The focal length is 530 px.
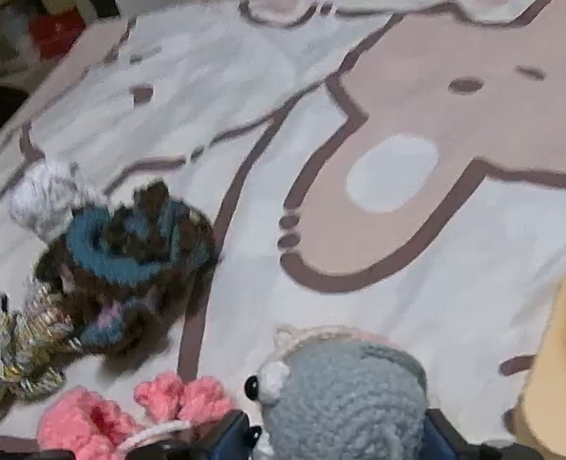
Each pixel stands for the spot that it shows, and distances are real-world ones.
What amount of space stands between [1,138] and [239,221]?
1.128ft

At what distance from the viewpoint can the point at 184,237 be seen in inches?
10.13

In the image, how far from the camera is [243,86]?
0.410 m

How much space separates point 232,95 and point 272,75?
3.6 centimetres

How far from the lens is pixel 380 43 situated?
39.8cm

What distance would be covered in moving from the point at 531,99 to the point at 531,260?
0.442ft

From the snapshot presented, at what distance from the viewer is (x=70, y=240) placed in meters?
0.237

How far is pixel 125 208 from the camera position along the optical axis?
0.855 ft

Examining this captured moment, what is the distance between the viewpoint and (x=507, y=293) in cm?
21.9

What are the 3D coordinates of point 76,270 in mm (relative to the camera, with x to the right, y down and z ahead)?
(-97, 17, 235)

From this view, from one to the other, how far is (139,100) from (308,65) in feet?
0.496

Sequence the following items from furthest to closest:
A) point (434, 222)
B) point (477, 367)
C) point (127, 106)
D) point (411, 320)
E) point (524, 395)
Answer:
point (127, 106) → point (434, 222) → point (411, 320) → point (477, 367) → point (524, 395)

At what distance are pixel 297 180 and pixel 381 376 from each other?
0.200 m

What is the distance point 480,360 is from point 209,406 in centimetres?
11.2

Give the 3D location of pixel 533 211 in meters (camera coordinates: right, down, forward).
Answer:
(0.125, -0.011, 0.244)

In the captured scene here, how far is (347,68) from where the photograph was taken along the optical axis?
1.259 ft

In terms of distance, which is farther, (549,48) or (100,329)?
(549,48)

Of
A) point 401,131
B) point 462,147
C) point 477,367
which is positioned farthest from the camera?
point 401,131

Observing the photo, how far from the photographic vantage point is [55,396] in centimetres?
25.1

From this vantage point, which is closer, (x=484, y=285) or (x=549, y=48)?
(x=484, y=285)

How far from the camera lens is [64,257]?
0.242 meters

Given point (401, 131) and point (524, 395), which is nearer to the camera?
point (524, 395)

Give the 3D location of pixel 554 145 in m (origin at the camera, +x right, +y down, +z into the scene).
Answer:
(0.153, -0.052, 0.272)
